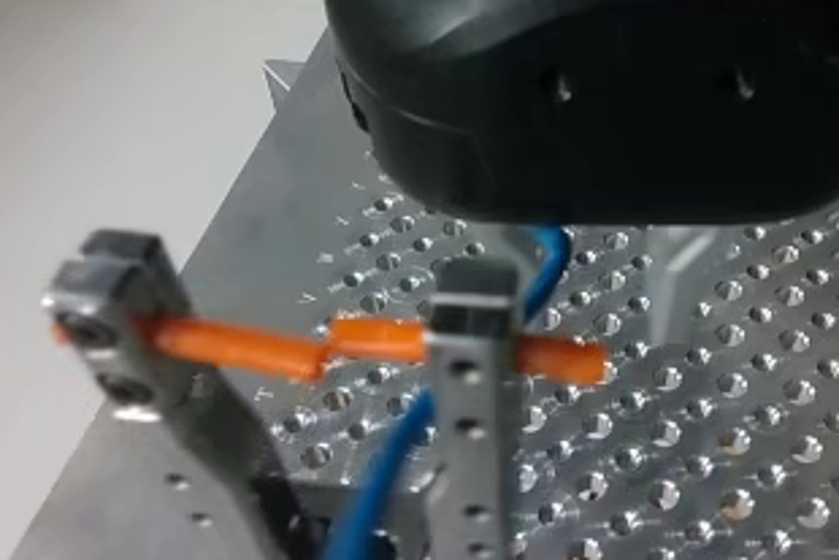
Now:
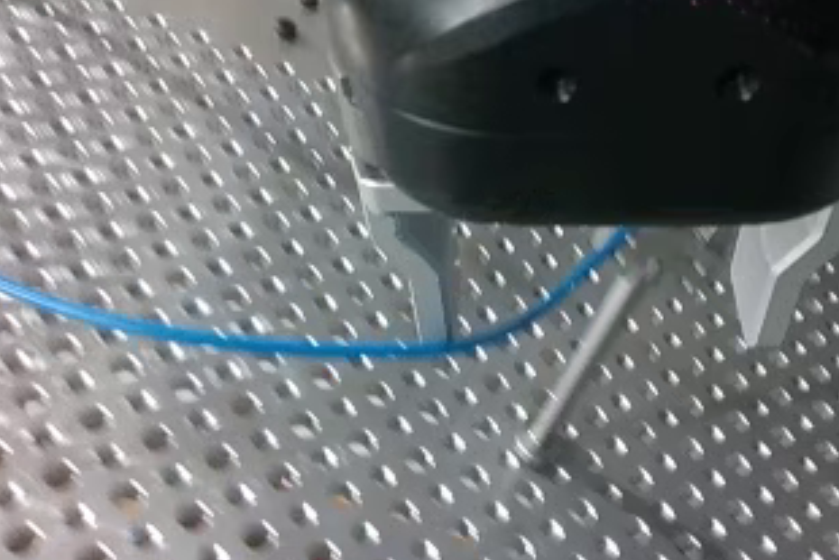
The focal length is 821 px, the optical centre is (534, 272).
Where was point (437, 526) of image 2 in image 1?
out of view
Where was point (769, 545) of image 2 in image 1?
out of view
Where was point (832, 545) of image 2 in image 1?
out of view
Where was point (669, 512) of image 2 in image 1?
out of view
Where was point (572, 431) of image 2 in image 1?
out of view
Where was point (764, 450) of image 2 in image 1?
out of view
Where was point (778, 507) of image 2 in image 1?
out of view
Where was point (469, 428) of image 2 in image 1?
out of view
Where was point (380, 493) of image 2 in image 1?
out of view
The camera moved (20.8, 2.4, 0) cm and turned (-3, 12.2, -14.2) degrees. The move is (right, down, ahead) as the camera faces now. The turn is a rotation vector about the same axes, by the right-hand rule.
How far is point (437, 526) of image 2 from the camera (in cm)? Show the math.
Same point in image 1: out of view, so can't triangulate
Depth by eye ≈ 27.1 cm
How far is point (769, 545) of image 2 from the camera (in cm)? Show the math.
Same point in image 1: out of view, so can't triangulate
Depth by eye ≈ 30.5 cm
